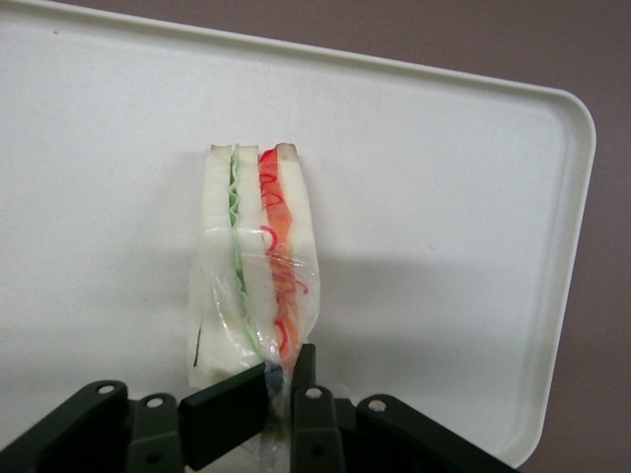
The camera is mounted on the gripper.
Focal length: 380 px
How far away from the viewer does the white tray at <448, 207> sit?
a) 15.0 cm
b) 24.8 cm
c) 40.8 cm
b) 24.8 cm
